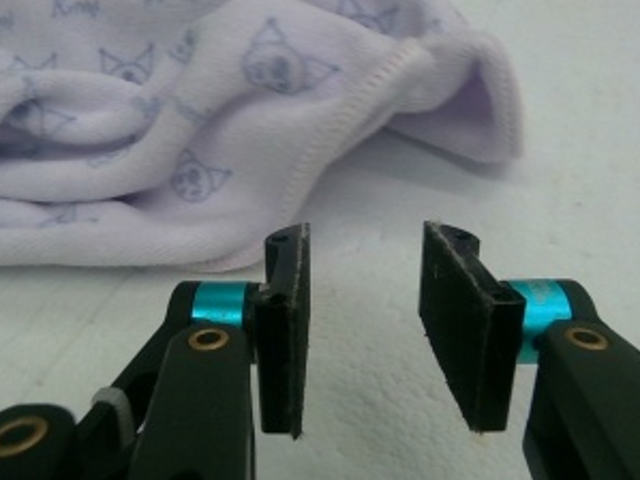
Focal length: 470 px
In camera coordinates, point (x=409, y=472) has a depth of 124 millimetres.
Comparing point (x=613, y=43) and point (x=598, y=371), the smaller distance from the camera belongs to point (x=598, y=371).
Along the camera's viewing axis, point (x=65, y=142) is 166 millimetres out.
Between point (x=388, y=294) and point (x=613, y=358), the one lying at greater depth is point (x=388, y=294).
In camera coordinates, point (x=217, y=414) has a depth of 54 millimetres.
Straight-line distance, point (x=409, y=472) to point (x=388, y=294): 55 millimetres.
A string stretched from point (x=217, y=414) to point (x=598, y=371) would measure 50 millimetres.
